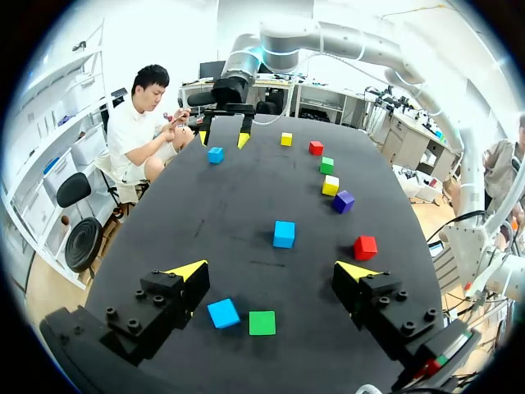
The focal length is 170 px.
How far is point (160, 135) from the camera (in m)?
0.97
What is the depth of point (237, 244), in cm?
27.1
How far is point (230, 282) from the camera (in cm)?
22.3
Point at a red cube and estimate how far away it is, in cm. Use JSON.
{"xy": [365, 249], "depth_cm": 23.7}
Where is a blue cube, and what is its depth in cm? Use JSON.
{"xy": [285, 229], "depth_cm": 26.1}
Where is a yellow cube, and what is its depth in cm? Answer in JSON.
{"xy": [330, 185], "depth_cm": 34.7}
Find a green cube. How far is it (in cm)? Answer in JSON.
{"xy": [261, 320], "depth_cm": 16.6}
